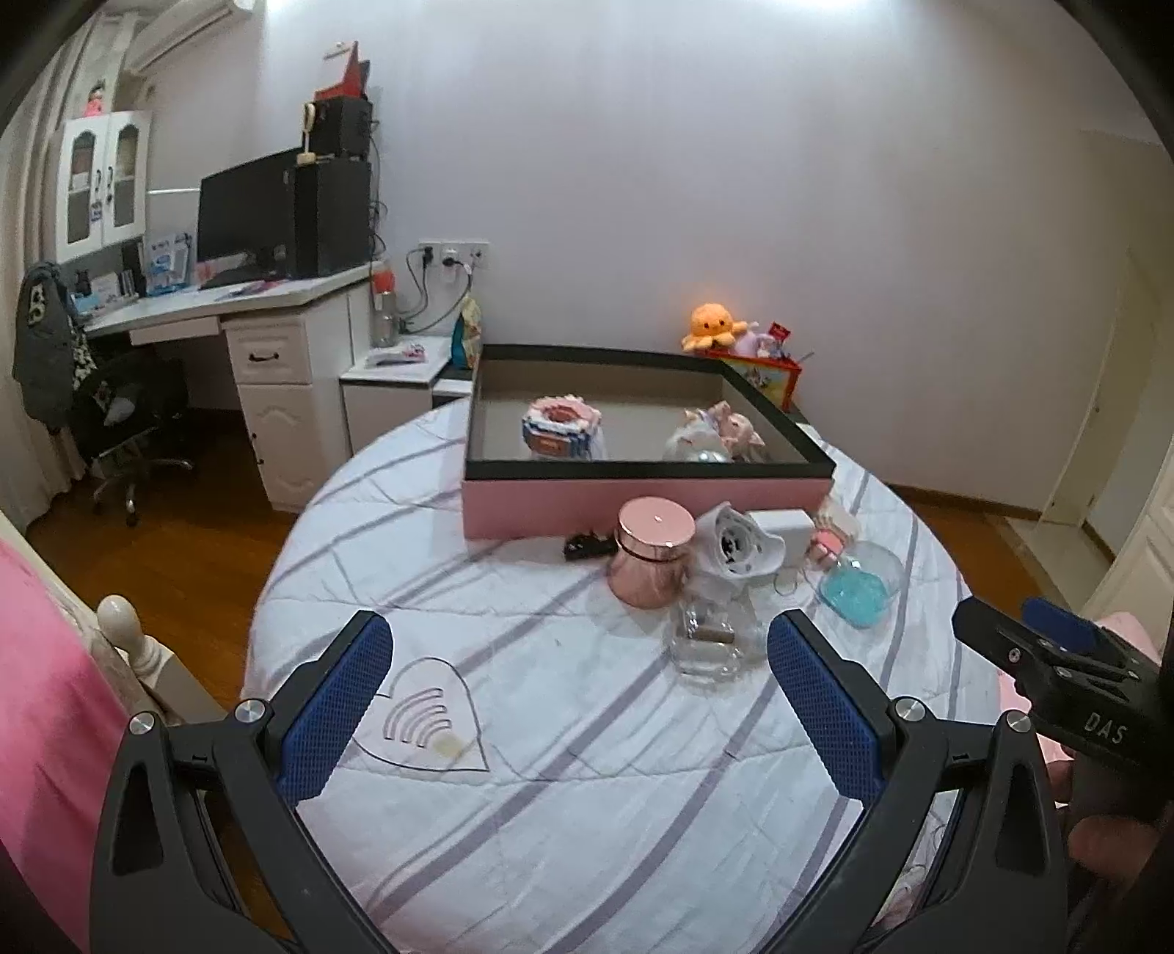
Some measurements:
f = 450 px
Along its longest axis, the rose-gold jar measures 6.7 cm.
The real width of the rose-gold jar is roughly 3.9 cm.
Relative to the camera, the rose-gold jar sits at a depth of 24.8 cm.
